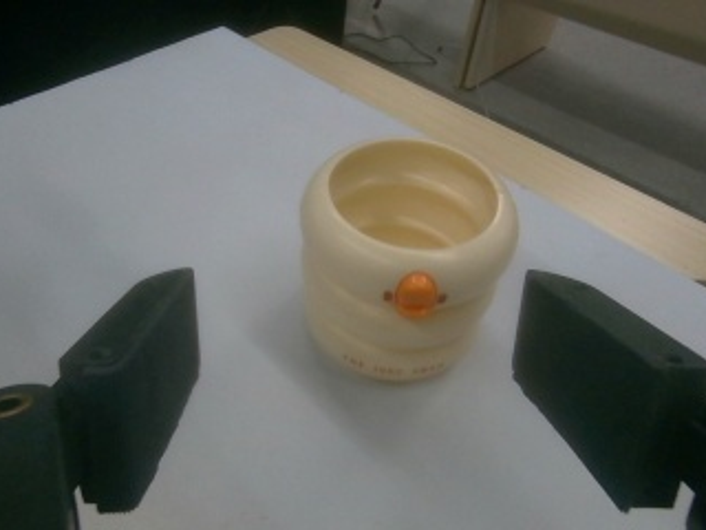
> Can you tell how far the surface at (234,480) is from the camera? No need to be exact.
roughly 9 inches
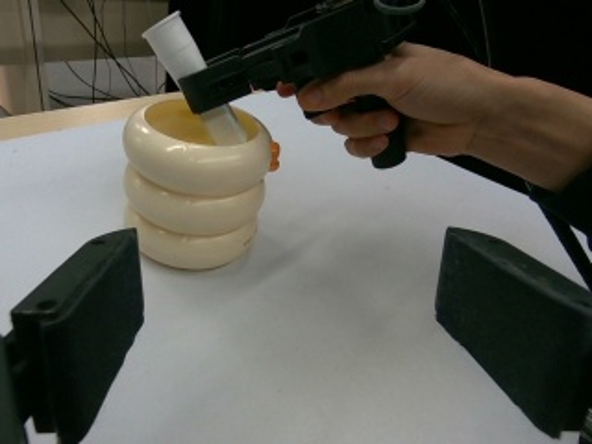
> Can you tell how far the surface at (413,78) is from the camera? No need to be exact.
roughly 9 inches
